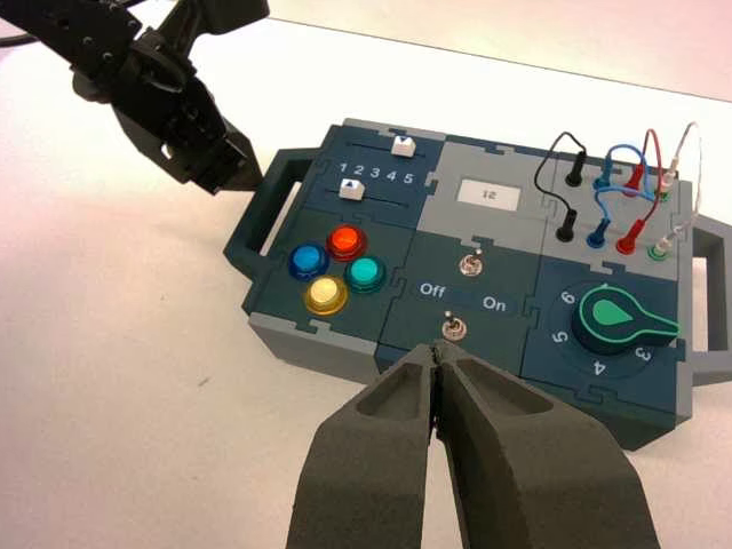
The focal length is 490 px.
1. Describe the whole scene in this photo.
A grey and dark blue control panel with assorted controls sits on a pale surface. Dark gripper fingers reach in from the bottom edge, and part of another black robotic device is visible at the upper left.
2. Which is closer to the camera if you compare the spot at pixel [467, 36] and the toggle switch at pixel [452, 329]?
toggle switch at pixel [452, 329]
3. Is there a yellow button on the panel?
Yes, there is a yellow button on the panel.
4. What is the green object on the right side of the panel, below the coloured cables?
It is a rotary knob with a pointer.
